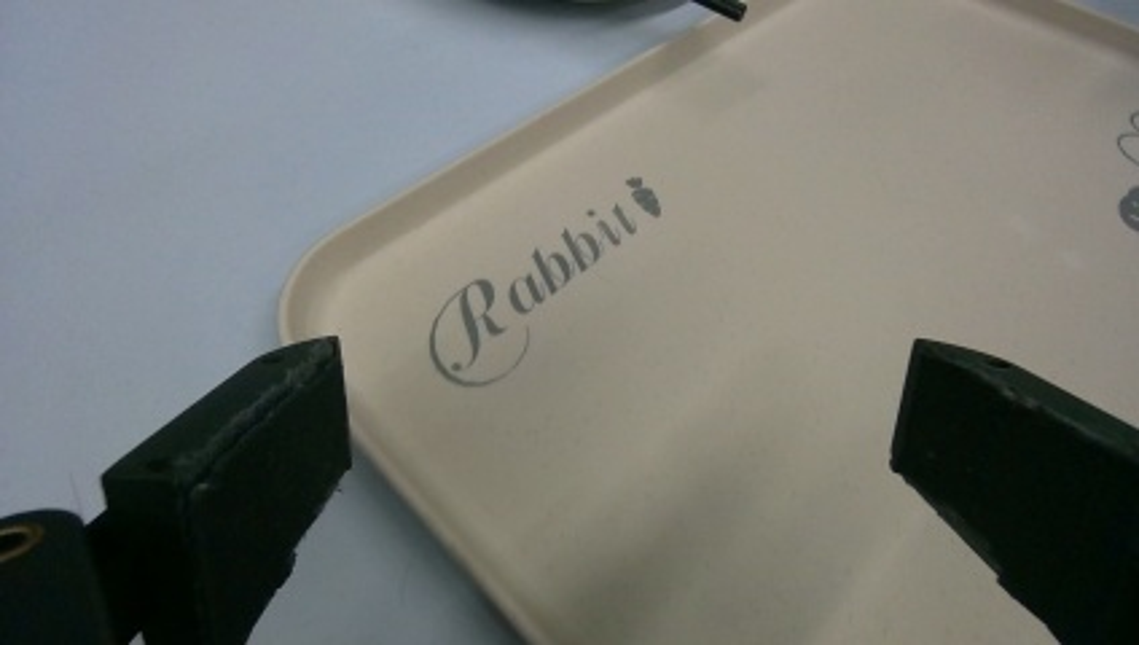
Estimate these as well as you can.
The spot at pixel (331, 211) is 0.0 cm above the tabletop.
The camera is 15.3 cm above the tabletop.
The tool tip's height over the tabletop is 5.5 cm.
